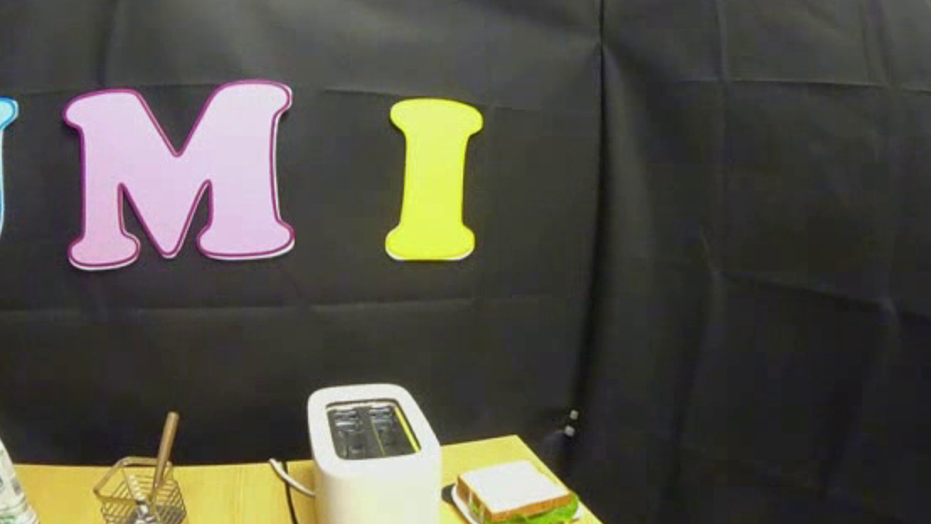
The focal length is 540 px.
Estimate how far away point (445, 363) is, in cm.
101.8
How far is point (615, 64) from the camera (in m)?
1.017
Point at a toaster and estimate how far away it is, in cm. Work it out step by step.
Position in the image: (374, 479)
Edges: (314, 483), (442, 474)
Size in the image = sqrt((442 - 314)**2 + (483 - 474)**2) = 128 px
Physical size ~ 12.2 cm
Distance from the camera = focal length * physical size / size in the image = 540 * 12.2 / 128 = 51.5 cm
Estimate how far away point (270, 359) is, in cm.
90.4
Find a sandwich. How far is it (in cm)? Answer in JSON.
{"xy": [514, 494], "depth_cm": 58.9}
